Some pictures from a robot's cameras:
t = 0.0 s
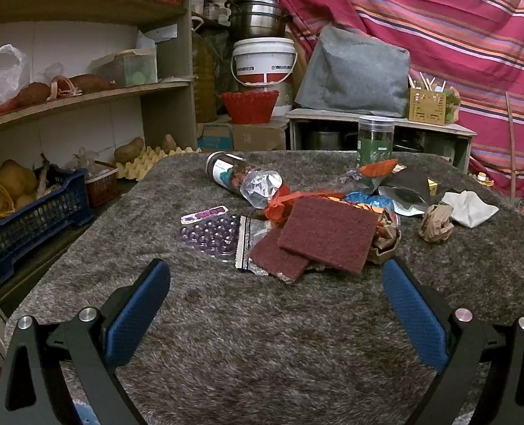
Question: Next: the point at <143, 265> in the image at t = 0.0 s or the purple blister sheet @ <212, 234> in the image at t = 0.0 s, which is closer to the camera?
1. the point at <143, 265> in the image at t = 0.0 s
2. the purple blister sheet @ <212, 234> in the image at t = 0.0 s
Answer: 1.

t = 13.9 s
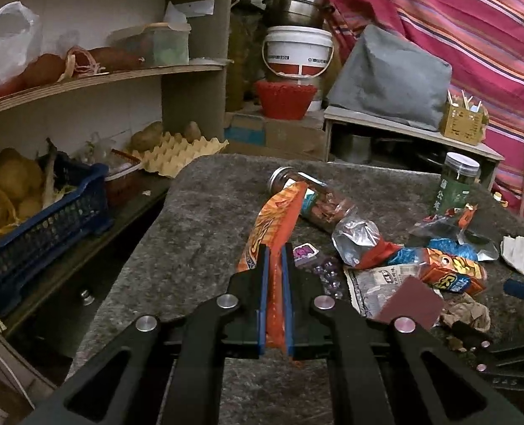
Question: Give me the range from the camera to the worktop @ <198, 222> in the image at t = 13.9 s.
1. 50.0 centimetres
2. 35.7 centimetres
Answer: 2.

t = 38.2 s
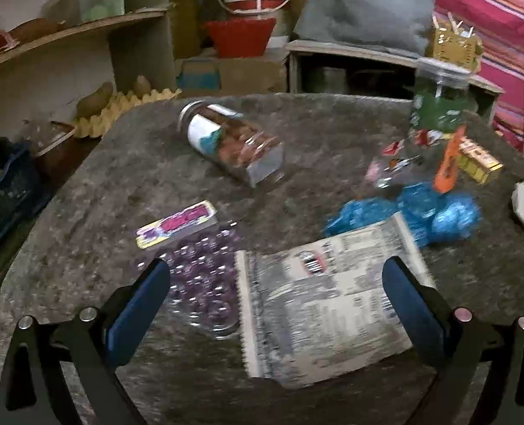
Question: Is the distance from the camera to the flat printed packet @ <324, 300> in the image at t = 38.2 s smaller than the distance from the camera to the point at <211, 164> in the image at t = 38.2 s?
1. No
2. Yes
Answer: 2.

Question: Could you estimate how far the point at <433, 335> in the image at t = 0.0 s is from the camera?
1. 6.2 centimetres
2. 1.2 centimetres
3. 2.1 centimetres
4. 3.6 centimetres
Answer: 1.

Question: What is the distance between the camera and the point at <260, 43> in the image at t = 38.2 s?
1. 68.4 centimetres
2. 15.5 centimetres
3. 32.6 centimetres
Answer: 1.

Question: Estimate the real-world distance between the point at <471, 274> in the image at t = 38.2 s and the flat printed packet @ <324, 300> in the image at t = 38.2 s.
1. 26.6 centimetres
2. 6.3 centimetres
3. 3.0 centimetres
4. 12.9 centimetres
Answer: 4.

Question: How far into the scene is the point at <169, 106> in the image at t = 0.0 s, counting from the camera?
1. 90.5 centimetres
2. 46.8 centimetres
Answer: 1.

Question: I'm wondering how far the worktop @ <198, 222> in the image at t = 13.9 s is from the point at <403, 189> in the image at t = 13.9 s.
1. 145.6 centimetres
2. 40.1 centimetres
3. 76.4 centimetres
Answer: 2.

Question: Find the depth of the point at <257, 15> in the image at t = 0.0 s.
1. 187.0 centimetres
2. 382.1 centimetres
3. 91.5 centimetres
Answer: 3.

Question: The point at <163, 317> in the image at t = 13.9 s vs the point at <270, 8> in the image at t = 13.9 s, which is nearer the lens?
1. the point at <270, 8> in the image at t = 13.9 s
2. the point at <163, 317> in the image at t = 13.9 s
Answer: 2.

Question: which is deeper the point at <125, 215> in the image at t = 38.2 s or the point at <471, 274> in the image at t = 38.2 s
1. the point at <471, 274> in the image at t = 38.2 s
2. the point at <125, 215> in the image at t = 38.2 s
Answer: 2.

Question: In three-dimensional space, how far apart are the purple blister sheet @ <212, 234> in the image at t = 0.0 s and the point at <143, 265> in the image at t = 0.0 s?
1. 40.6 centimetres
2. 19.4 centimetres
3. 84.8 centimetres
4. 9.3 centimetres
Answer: 4.

